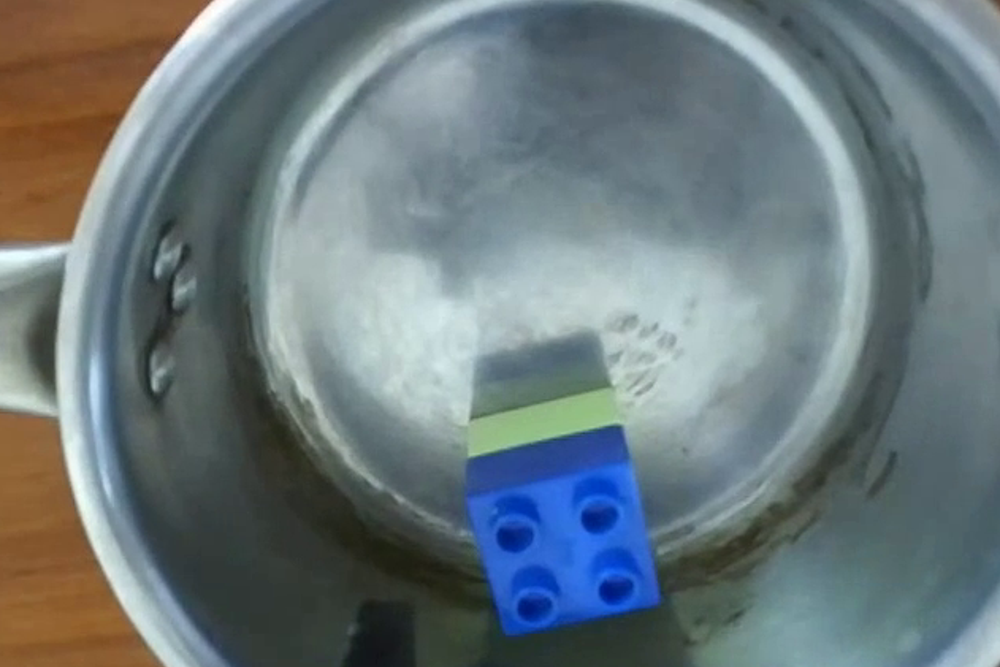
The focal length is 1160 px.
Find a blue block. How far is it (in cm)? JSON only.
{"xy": [550, 491], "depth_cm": 20.5}
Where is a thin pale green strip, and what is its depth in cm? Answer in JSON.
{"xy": [579, 412], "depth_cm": 22.7}
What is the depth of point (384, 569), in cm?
24.4
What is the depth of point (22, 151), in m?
0.226
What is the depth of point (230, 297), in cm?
21.5
